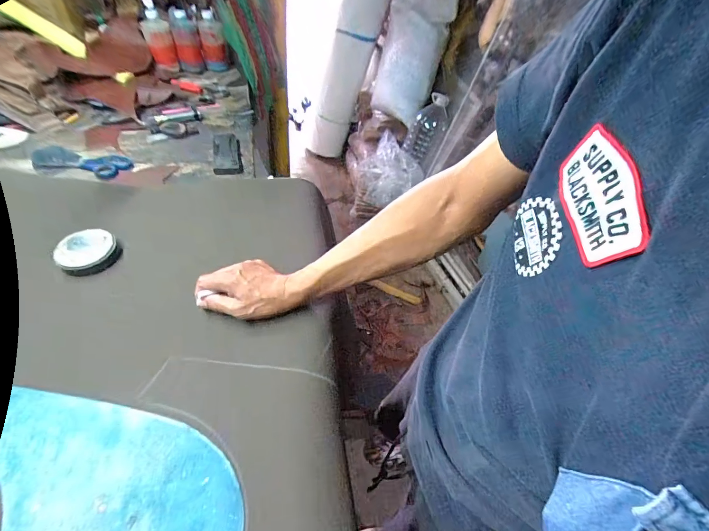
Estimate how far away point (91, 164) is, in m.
0.691
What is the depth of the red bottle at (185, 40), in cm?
104.8
